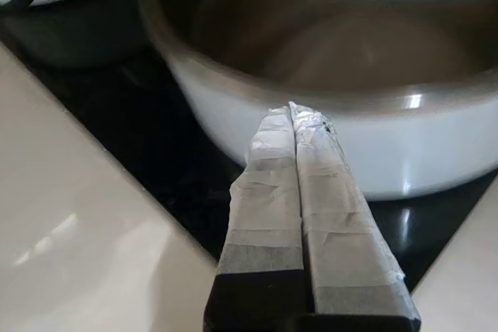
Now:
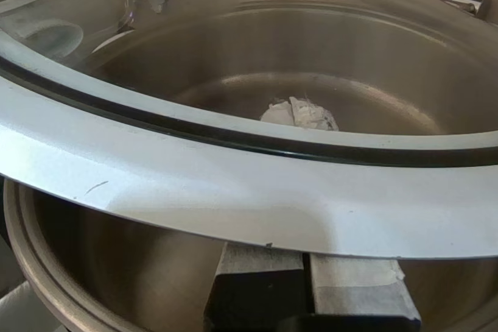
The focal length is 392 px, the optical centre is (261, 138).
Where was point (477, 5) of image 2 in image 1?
out of view
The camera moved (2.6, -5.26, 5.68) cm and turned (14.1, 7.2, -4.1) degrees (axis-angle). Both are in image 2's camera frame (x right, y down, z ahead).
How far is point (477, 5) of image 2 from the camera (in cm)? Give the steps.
In image 1: out of view, so can't triangulate
Estimated depth ≈ 30.4 cm
